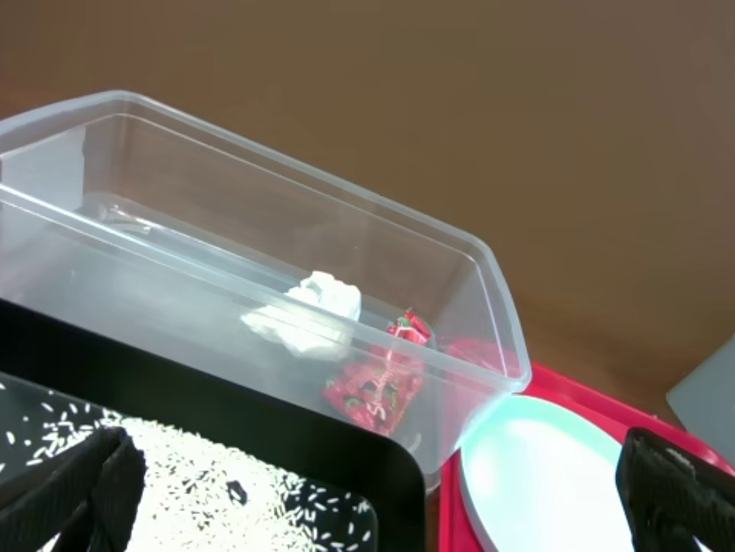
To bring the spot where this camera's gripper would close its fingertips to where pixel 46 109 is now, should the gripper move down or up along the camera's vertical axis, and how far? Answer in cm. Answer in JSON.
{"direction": "up", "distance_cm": 13.3}

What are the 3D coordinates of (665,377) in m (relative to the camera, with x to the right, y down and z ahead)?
(0.366, 0.125, 0.597)

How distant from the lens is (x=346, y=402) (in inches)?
10.79

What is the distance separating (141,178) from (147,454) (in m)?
0.233

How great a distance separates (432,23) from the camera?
508 mm

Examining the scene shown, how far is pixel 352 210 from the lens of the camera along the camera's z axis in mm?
405

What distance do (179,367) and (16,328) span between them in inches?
3.32

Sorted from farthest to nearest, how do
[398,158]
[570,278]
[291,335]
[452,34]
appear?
[570,278] → [398,158] → [452,34] → [291,335]

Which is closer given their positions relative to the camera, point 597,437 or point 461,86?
point 597,437

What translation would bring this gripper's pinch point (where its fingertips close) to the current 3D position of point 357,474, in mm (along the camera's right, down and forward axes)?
(-7, 79, 188)

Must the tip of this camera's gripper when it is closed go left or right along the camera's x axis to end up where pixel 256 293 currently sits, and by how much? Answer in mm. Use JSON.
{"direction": "left", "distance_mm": 55}

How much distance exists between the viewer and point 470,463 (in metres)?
0.328

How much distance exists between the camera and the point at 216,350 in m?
0.266

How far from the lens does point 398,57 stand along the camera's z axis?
1.723 ft

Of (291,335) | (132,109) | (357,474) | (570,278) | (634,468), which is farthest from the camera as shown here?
(570,278)

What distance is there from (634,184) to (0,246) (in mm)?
597

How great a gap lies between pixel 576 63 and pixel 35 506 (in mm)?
578

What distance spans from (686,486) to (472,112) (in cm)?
52.4

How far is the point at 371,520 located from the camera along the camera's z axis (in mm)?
278

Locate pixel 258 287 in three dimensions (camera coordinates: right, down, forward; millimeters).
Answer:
(-53, 6, 241)

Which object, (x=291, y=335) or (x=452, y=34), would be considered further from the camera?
(x=452, y=34)

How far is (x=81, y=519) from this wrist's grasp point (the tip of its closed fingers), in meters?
0.050

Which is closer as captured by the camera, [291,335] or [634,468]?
[634,468]

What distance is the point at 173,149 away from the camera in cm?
38.8

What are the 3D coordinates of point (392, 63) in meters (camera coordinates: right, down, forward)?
(0.027, -0.226, 0.529)

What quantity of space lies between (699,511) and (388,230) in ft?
1.145

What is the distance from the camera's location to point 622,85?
521 millimetres
